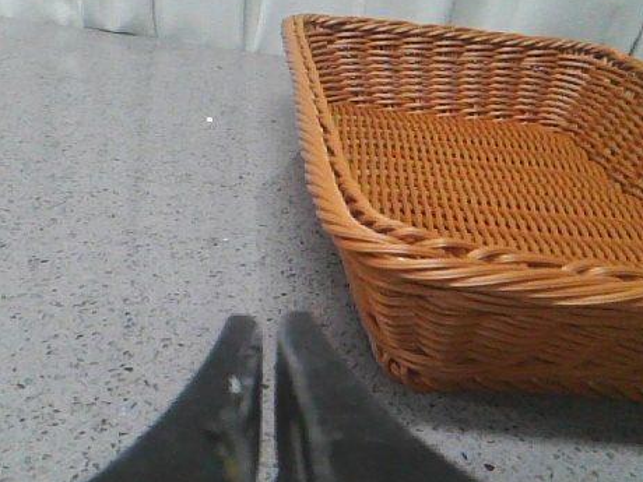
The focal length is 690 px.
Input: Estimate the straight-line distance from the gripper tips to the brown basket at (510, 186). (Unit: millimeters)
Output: 303
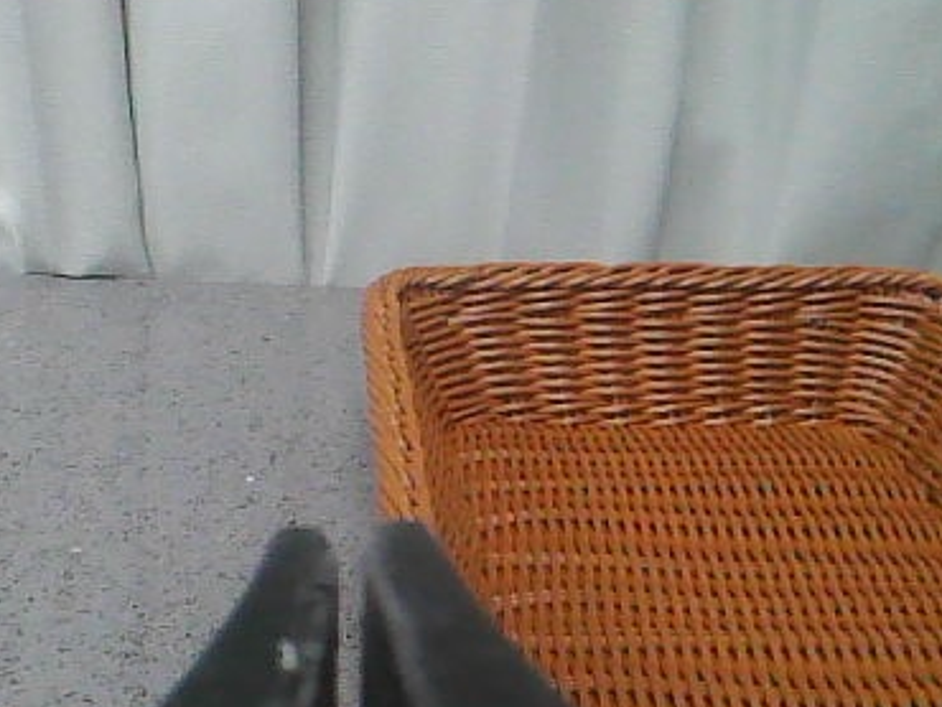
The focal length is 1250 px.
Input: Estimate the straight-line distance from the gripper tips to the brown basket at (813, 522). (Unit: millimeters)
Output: 353
